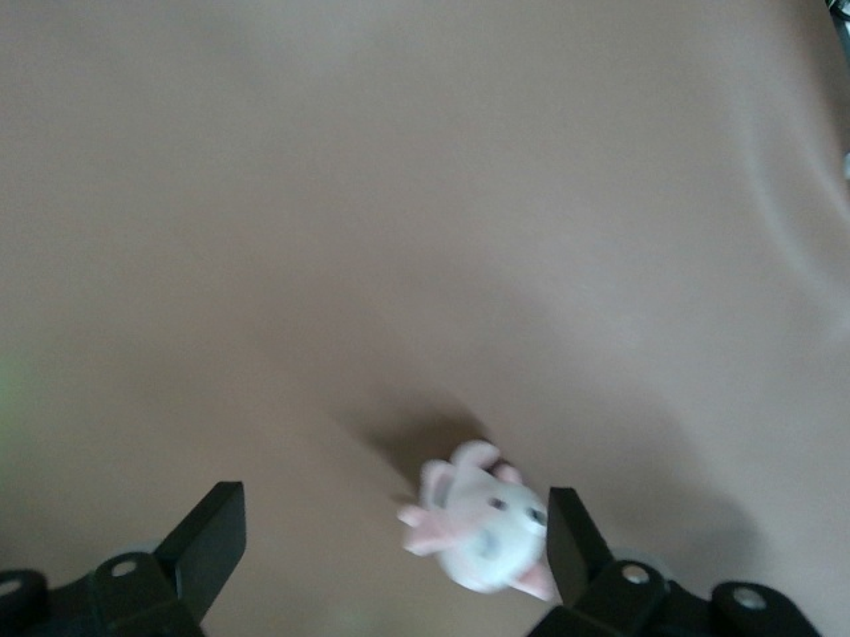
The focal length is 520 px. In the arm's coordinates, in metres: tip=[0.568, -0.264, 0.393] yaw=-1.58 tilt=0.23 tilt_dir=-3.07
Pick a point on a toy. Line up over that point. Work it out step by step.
Toy: at (480, 518)
Where the gripper would land: (410, 266)
Error right in the picture ~ 0.064 m
Error up in the picture ~ -0.248 m
Picture right, in the arm's axes = (cos(yaw), sin(yaw)) = (cos(-1.58), sin(-1.58)) = (-0.009, -1.000)
Picture up, in the arm's axes = (-sin(yaw), cos(yaw)) = (1.000, -0.009)
Move = error right * picture right + error up * picture up = 0.064 * (-0.009, -1.000) + (-0.248) * (1.000, -0.009) = (-0.249, -0.062) m
Goal = tip + move = (0.568, -0.264) + (-0.249, -0.062) = (0.319, -0.326) m
Length of the move = sqrt((-0.249)**2 + (-0.062)**2) = 0.257 m
Lined up before moving (within 0.02 m)? 0.257 >= 0.02, so no
